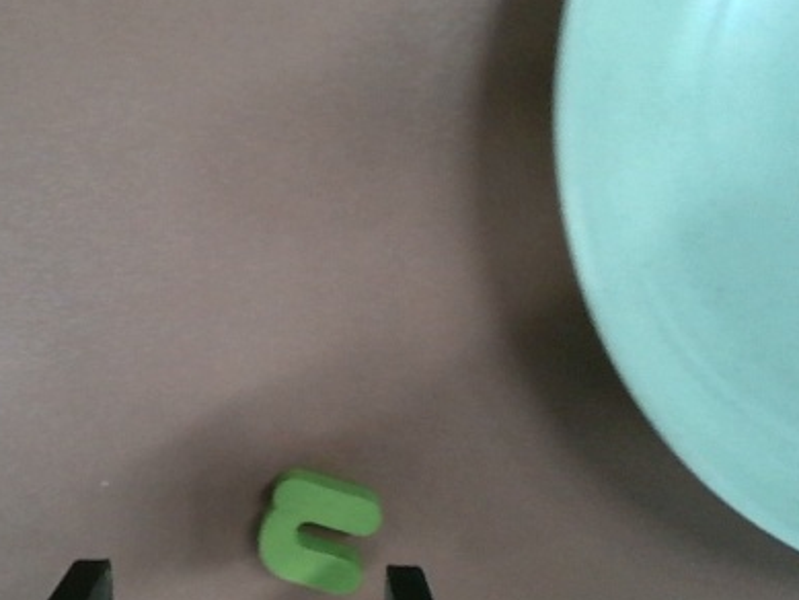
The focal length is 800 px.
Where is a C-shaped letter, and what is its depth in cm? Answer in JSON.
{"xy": [282, 535], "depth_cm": 17.7}
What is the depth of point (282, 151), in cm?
17.0
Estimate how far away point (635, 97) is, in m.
0.156
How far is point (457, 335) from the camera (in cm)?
17.7
